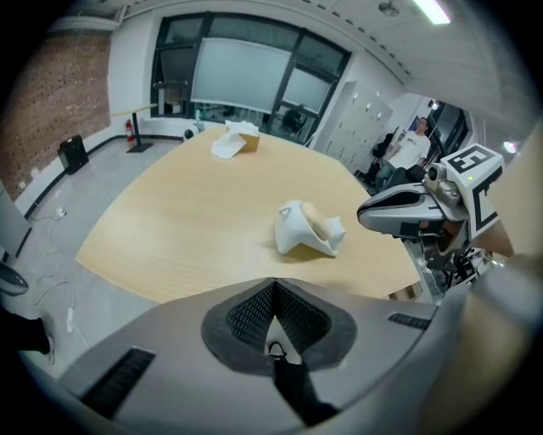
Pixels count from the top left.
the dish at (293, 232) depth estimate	20.6cm.
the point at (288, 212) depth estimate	21.5cm.
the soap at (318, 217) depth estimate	21.3cm.
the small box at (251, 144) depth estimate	49.1cm.
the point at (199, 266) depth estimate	17.2cm.
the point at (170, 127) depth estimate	193.3cm.
